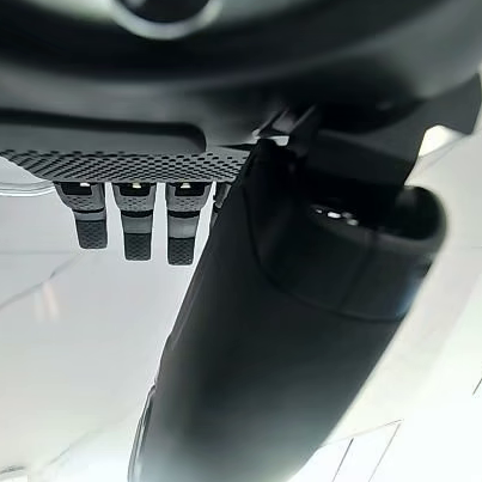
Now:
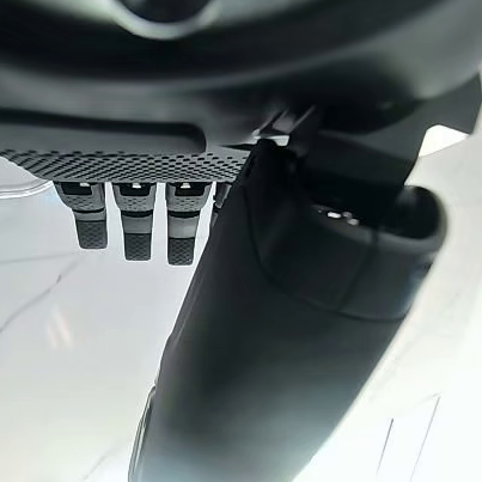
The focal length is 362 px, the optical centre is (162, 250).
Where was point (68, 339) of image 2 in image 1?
[54, 330]
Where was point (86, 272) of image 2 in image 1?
[80, 269]
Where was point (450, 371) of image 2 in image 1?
[413, 402]
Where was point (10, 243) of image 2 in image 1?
[9, 234]
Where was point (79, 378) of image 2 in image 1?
[60, 368]
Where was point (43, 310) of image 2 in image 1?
[33, 300]
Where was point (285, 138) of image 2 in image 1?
on the gripper
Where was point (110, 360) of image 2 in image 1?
[92, 354]
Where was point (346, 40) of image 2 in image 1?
on the gripper
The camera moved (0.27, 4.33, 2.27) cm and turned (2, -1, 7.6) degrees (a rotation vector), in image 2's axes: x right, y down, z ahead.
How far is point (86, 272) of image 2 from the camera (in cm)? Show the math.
In image 1: (80, 269)
Lens distortion: small
Corrected for the turn = (80, 269) rotated by (-2, 1, -7.6) degrees = (90, 292)
Disparity in y = 292 − 272 = 20 px
Pixels from centre = 292 − 250 = 42 px
Depth = (focal length × move down − pixels from centre × move ahead) / disparity = (362 × 4.33 − 42 × 2.27) / 20 = (1567.46 − 95.34) / 20 = 1472.12 / 20 = 73.6 cm
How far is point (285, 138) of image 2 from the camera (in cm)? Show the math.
In image 1: it moves with the camera, so can't triangulate
Depth by eye ≈ 6.2 cm
